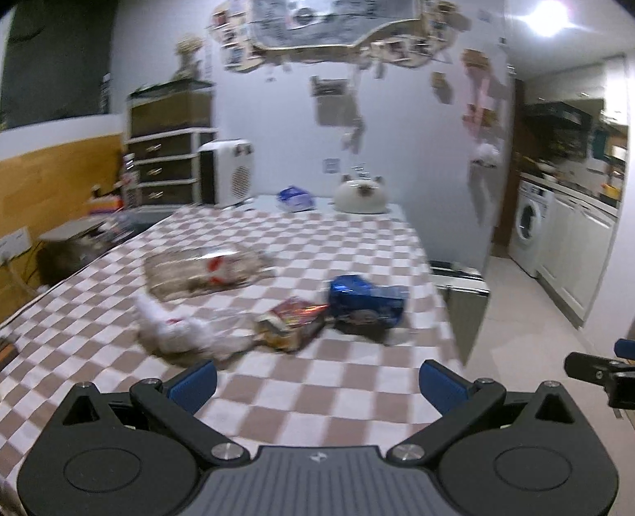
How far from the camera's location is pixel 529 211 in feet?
7.90

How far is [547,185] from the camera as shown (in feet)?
6.92

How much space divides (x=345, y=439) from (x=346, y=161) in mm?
1034

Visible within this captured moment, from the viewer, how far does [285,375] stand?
1.023ft

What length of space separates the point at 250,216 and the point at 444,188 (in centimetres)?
72.1

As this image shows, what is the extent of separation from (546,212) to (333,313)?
8.749 feet

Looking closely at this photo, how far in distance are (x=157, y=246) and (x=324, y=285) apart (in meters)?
0.44

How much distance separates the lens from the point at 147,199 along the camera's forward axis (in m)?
1.05

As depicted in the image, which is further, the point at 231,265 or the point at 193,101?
the point at 193,101

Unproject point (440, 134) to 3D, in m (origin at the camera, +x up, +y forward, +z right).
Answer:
(0.468, 1.009, 0.451)

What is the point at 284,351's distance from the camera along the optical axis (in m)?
0.35

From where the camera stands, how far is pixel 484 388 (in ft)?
0.27

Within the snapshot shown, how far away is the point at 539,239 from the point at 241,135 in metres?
2.54

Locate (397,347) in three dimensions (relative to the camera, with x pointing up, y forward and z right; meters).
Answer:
(-0.109, 0.359, 0.100)

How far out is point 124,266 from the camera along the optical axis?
22.10 inches

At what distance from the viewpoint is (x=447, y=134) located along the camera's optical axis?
100.3 centimetres

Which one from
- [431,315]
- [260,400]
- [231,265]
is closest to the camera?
[260,400]

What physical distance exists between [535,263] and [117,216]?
3029 millimetres

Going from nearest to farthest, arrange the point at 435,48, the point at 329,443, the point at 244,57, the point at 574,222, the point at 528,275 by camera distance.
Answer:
the point at 329,443
the point at 435,48
the point at 244,57
the point at 574,222
the point at 528,275

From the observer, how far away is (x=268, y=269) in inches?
22.11

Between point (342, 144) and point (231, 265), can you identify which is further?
point (342, 144)

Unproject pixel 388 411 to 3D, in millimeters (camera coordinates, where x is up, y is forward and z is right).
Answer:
(-147, 265, 70)

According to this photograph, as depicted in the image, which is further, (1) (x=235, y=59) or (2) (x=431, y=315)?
(1) (x=235, y=59)
